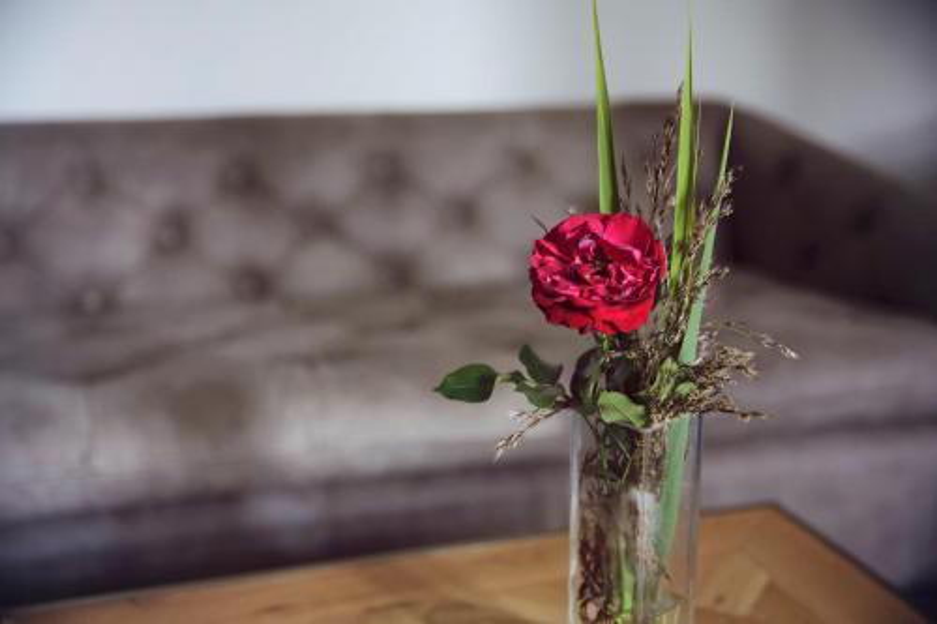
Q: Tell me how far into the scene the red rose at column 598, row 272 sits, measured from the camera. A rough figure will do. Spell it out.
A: Seventy-seven centimetres
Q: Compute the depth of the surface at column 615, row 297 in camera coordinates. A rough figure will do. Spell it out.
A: Seventy-six centimetres
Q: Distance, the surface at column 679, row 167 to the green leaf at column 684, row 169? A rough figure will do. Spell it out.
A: One centimetre
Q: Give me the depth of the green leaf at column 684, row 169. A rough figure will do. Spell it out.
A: Eighty-one centimetres
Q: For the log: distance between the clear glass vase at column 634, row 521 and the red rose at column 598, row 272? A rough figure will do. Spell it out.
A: Seventeen centimetres
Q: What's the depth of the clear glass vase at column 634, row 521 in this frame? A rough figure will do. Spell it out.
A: Eighty-three centimetres
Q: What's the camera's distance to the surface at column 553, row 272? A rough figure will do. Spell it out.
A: Seventy-eight centimetres
